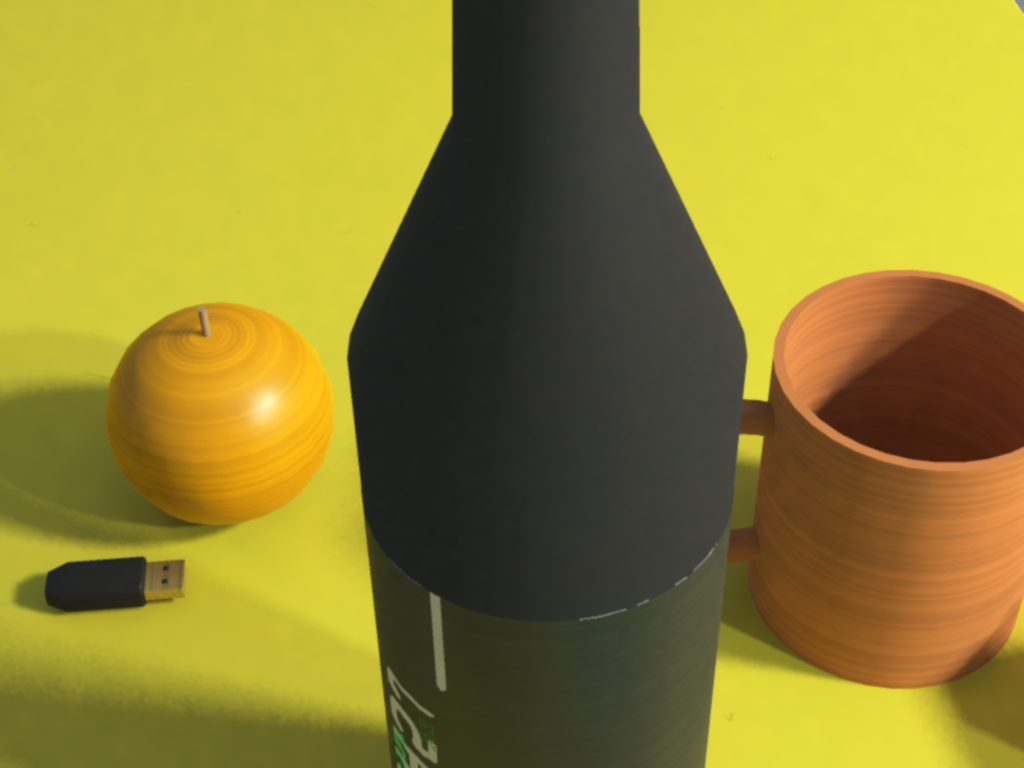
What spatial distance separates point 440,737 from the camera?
35.5 cm

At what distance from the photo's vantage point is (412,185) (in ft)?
2.222

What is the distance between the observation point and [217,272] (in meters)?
0.638

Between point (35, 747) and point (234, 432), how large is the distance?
10.6cm

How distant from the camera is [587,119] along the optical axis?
270 millimetres

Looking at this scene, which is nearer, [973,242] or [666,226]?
[666,226]

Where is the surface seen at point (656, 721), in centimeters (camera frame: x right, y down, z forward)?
(3.0, 7.0, 35.0)

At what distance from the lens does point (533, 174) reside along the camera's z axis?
0.904 feet

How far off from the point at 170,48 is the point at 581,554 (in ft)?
1.688

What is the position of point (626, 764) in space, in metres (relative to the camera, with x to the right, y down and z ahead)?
(0.024, 0.080, 0.354)

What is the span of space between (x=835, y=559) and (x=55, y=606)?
234mm

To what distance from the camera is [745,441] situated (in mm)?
566

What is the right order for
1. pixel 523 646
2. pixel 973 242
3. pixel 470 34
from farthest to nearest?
1. pixel 973 242
2. pixel 523 646
3. pixel 470 34

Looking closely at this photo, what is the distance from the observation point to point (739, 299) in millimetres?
621

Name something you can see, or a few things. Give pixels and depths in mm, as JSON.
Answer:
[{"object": "plug", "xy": [114, 583], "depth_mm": 511}]

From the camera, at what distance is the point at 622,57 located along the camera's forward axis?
268mm

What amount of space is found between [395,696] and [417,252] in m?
0.116

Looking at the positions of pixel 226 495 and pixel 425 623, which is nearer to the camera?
pixel 425 623
